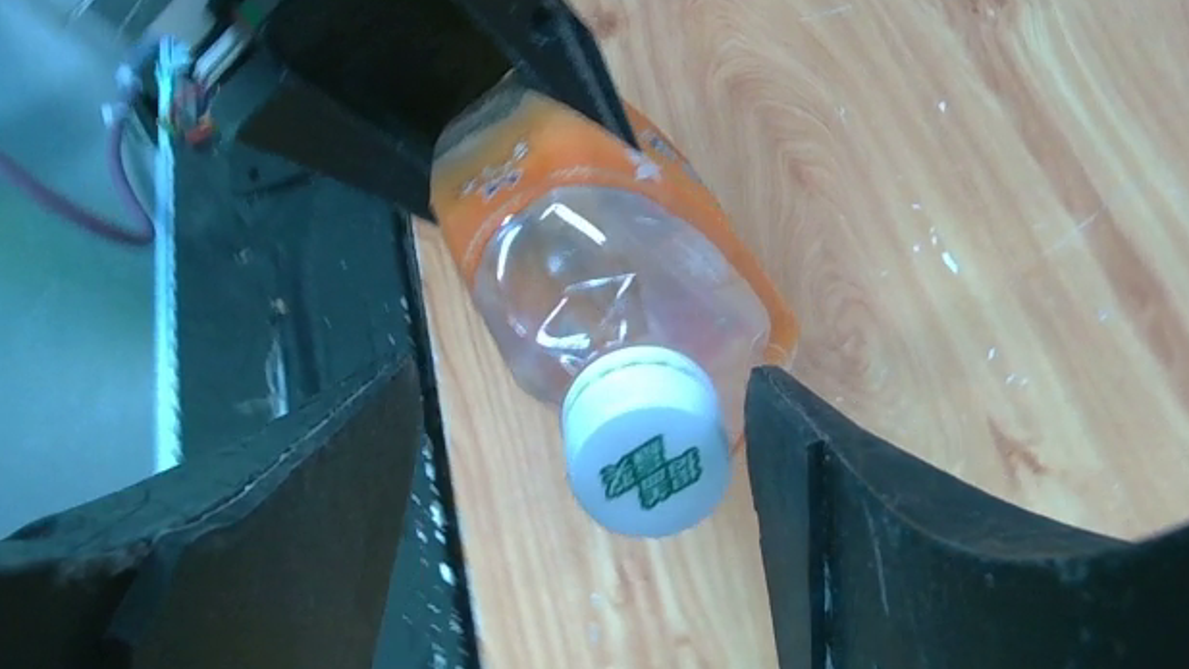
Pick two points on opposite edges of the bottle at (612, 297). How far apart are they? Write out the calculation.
Actual span ≈ 6.1 cm
Edges: (501, 356), (731, 235)
Apparent span = √((731 − 501)² + (356 − 235)²) = 260 px
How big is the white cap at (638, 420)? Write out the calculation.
Actual span ≈ 3.4 cm
Edges: (622, 350), (666, 534)
Apparent span = √((666 − 622)² + (534 − 350)²) = 189 px
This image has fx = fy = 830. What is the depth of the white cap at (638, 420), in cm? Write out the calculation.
Distance from the camera = focal length × actual span ÷ apparent span = 830 × 3.4 ÷ 189 = 14.9 cm
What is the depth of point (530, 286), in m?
0.18
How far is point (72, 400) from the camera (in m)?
0.40
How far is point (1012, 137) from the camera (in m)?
0.33
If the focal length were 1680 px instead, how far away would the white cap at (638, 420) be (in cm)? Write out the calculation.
Distance from the camera = focal length × actual span ÷ apparent span = 1680 × 3.4 ÷ 189 = 30.2 cm
